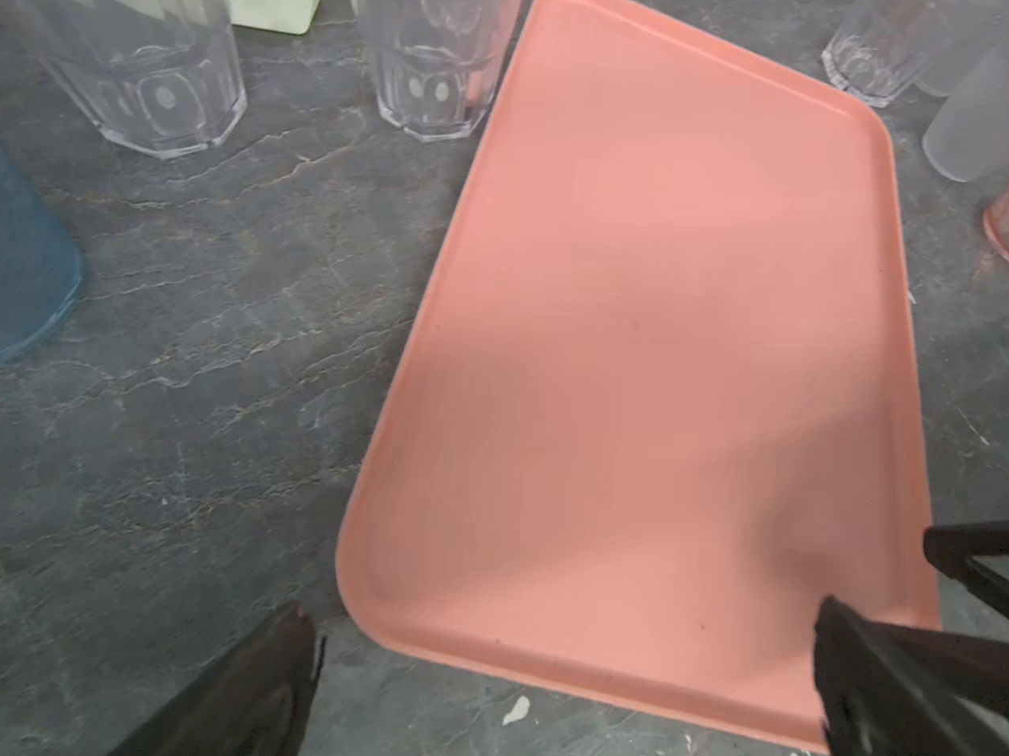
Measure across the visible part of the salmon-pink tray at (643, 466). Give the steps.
True span ≈ 27.9 cm
Edge pixels: (426, 293), (924, 473)
Apparent span = √((924 - 426)² + (473 - 293)²) = 530 px
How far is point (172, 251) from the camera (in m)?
0.242
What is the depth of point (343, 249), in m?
0.262
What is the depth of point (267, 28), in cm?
29.6
